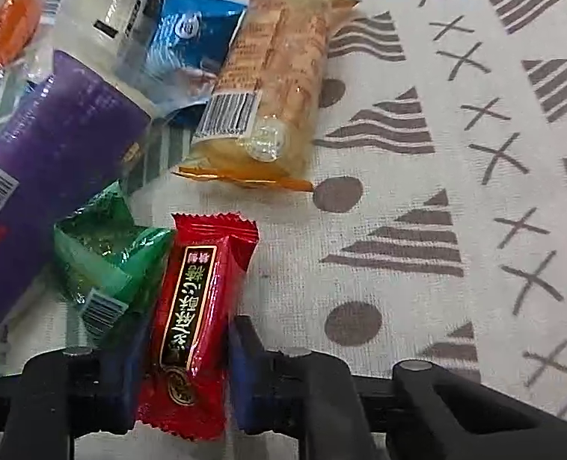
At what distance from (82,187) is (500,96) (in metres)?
0.157

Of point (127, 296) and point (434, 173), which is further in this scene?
point (434, 173)

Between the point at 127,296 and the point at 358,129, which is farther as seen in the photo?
the point at 358,129

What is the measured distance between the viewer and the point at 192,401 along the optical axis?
0.433ft

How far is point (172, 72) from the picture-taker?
0.676ft

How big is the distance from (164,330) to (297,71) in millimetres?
104

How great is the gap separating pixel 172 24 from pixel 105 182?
0.069m

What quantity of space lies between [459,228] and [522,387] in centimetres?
5.6

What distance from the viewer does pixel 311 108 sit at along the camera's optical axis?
195mm

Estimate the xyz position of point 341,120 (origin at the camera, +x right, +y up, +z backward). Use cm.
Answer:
(2.2, 4.0, -20.5)

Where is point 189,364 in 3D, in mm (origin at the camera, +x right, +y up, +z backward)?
(-21, -32, -128)

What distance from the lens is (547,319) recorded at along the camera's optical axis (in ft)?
0.531

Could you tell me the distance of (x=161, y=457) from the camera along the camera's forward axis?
17.0 centimetres

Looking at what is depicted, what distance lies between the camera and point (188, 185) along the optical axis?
0.679ft

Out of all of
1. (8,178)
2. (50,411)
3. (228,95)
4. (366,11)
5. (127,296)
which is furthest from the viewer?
(366,11)

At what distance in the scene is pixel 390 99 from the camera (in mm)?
206

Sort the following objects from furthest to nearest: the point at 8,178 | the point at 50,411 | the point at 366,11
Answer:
the point at 366,11
the point at 8,178
the point at 50,411

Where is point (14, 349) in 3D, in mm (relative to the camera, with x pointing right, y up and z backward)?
(-101, -48, -194)

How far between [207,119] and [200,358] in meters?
0.093

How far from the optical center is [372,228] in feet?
0.611

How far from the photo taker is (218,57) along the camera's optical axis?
0.213 meters

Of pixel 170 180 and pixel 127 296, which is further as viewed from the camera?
pixel 170 180
